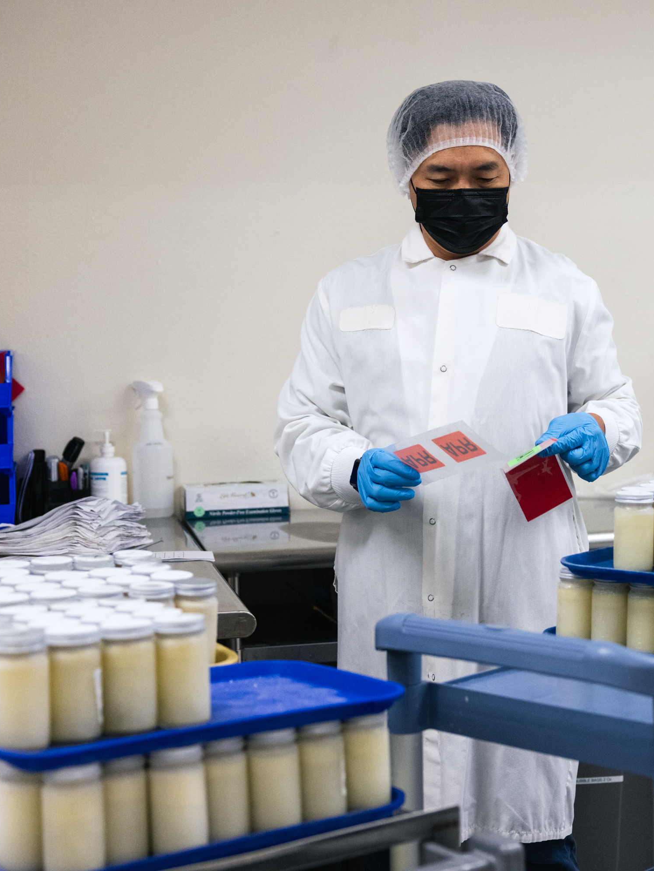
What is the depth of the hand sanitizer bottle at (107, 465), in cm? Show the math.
Edge pixels: (107, 429), (108, 498)
Real size ≈ 18.2 cm
Size in the image = √((108 − 107)² + (498 − 429)²) = 69 px
Focal length ≈ 1090 px
Distance from the camera = focal length × real size / size in the image = 1090 × 18.2 / 69 = 287.5 cm
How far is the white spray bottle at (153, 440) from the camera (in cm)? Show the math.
Edge pixels: (150, 381), (154, 517)
Real size ≈ 37.5 cm
Size in the image = √((154 − 150)² + (517 − 381)²) = 136 px
Distance from the camera = focal length × real size / size in the image = 1090 × 37.5 / 136 = 300.6 cm
